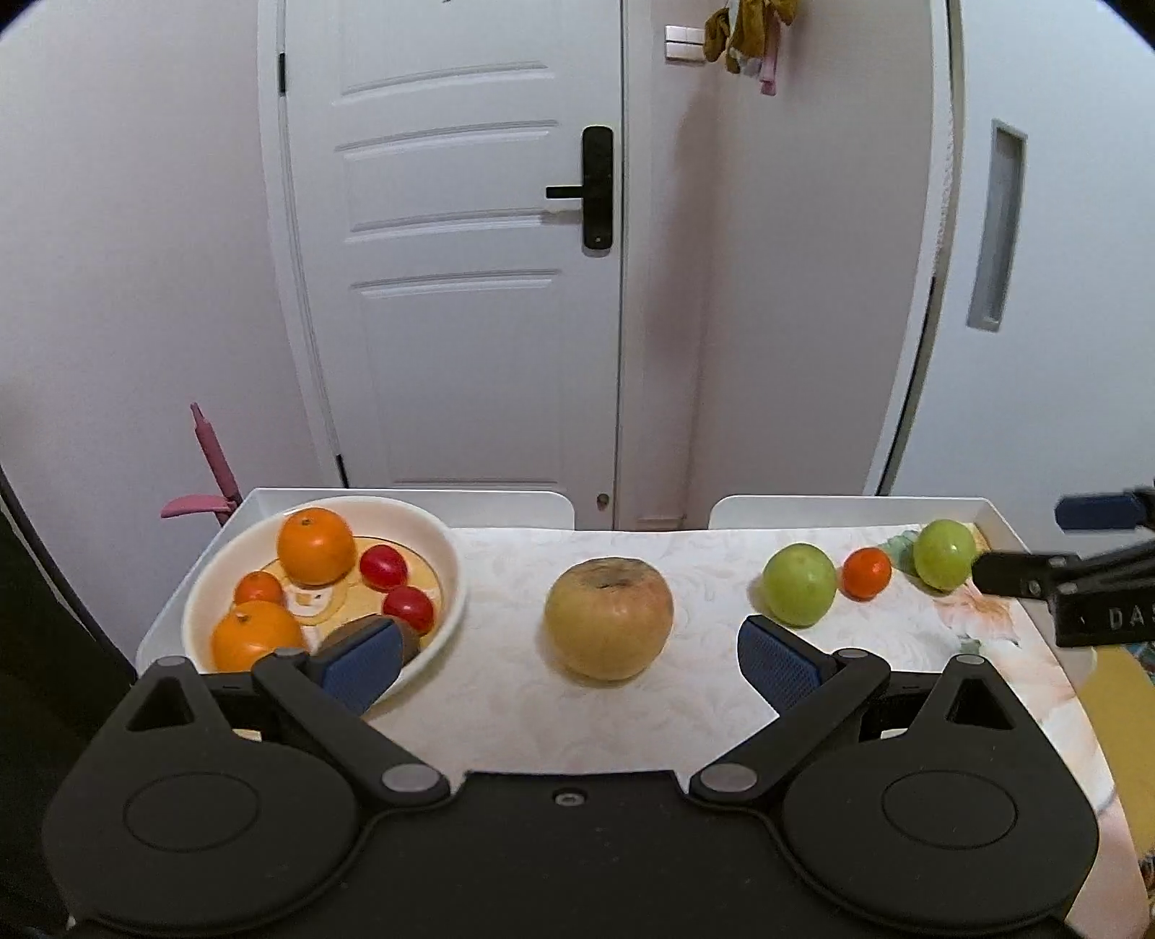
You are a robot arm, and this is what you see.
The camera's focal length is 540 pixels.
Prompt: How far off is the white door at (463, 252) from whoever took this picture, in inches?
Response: About 43.4 inches.

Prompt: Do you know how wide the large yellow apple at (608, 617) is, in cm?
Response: About 7.3 centimetres.

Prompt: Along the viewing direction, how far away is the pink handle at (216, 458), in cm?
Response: About 50.1 centimetres.

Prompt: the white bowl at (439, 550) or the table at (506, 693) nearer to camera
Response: The table.

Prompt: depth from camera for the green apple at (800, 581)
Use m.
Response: About 0.321 metres.

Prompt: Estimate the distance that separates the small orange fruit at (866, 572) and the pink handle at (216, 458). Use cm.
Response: About 63.1 centimetres.

